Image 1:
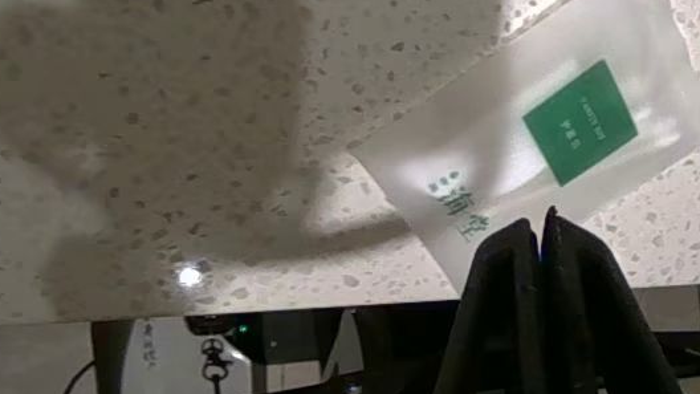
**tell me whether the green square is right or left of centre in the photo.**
Right

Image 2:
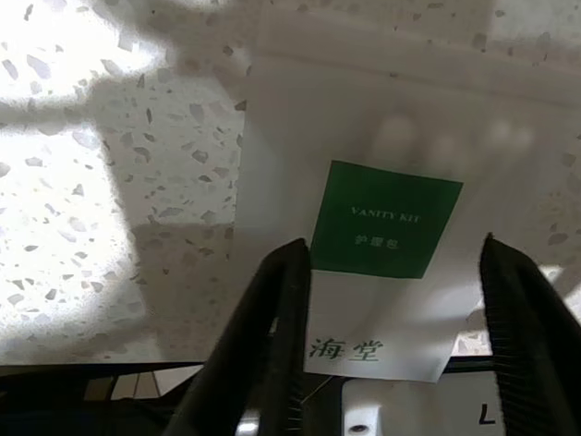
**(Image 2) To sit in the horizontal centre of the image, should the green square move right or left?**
Left

